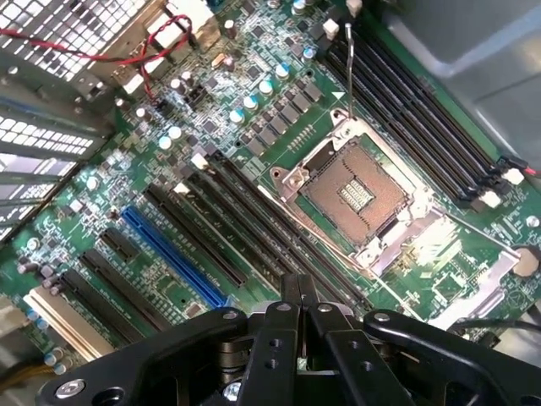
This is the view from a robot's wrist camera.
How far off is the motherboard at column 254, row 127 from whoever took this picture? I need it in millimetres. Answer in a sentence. The camera sees the motherboard at column 254, row 127 at a depth of 221 millimetres.
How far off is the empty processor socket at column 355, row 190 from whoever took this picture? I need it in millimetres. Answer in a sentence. The camera sees the empty processor socket at column 355, row 190 at a depth of 223 millimetres.
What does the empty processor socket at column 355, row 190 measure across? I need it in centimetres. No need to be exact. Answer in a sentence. The empty processor socket at column 355, row 190 is roughly 6 centimetres across.
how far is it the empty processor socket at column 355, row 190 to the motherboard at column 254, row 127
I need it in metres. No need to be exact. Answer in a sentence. In the real scene, the empty processor socket at column 355, row 190 and the motherboard at column 254, row 127 are separated by 0.08 metres, point to point.
